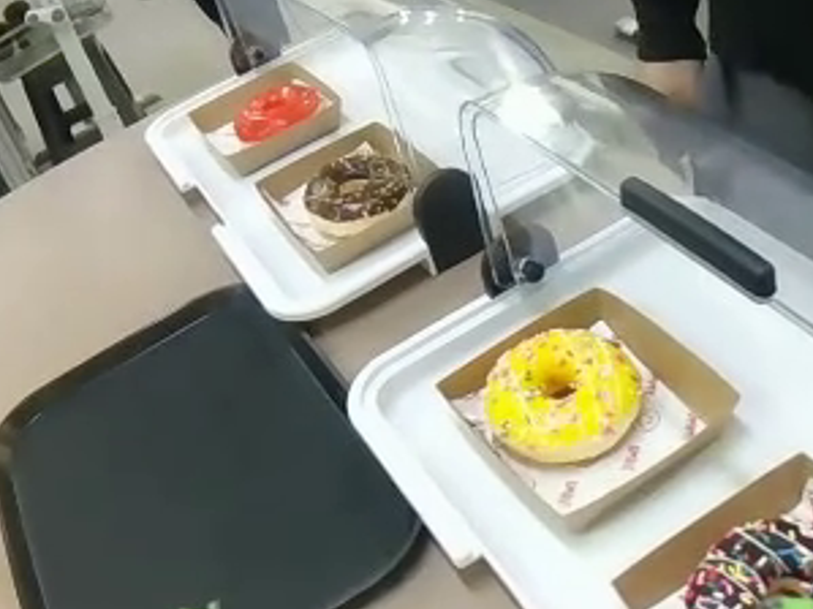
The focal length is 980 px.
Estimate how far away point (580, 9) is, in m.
3.070
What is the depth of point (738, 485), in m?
0.532
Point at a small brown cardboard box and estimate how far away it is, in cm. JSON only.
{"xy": [694, 384], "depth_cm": 57.0}
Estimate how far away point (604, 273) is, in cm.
68.8
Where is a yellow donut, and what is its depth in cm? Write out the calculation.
Position in the image: (561, 392)
Edge pixels: (485, 396), (640, 396)
Apparent size = 640 - 485 = 155 px
Physical size ≈ 9.2 cm
Depth = focal length · physical size / apparent size = 980 · 9.2 / 155 = 58.2 cm
